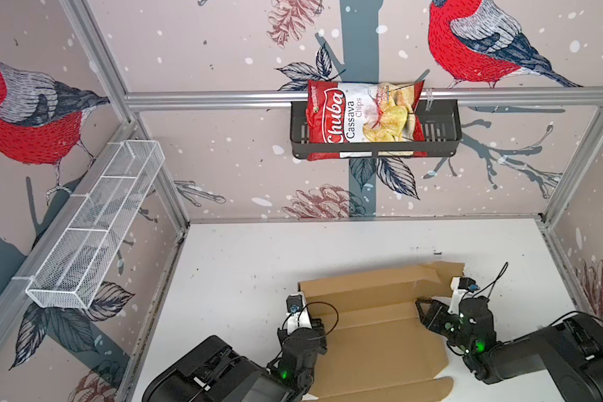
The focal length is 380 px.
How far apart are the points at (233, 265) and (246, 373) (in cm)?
66.1
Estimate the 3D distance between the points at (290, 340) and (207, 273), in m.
0.502
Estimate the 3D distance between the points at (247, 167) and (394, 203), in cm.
46.5
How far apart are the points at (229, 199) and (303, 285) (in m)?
0.511
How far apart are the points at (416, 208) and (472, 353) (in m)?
0.592
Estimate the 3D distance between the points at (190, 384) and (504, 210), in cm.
109.1
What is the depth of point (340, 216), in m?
1.273
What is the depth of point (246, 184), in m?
1.178
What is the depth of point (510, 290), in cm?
106.8
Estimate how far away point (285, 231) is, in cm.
123.0
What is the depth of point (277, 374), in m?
0.734
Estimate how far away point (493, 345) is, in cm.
78.4
